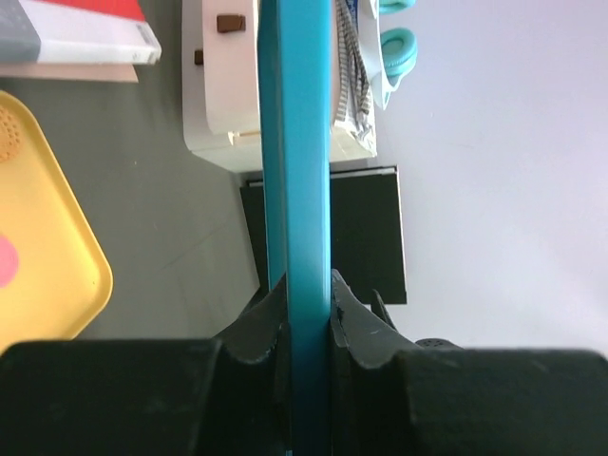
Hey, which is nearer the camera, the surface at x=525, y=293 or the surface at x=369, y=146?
The surface at x=369, y=146.
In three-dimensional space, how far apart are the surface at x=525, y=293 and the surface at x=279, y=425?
852 mm.
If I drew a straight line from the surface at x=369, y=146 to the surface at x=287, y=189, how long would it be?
569 mm.
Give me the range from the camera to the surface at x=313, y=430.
93 mm.
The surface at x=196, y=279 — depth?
584 mm.
